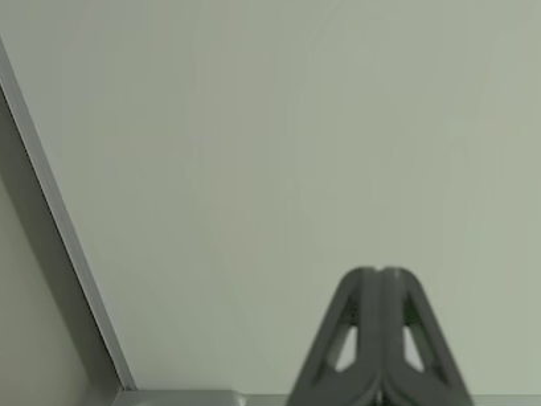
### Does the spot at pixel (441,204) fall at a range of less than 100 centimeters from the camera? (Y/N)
Y

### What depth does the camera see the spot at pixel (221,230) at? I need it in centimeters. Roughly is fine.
It's roughly 78 centimeters from the lens.

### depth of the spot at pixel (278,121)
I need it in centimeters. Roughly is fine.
Estimated at 69 centimeters.

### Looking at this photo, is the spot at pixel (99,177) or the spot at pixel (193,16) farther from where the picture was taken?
That's the spot at pixel (99,177).

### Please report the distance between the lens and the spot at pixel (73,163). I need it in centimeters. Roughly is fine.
Its depth is about 76 centimeters.

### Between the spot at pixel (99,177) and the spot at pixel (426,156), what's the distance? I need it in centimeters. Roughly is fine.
roughly 37 centimeters

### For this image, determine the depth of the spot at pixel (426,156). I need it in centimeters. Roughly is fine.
It's 68 centimeters away.

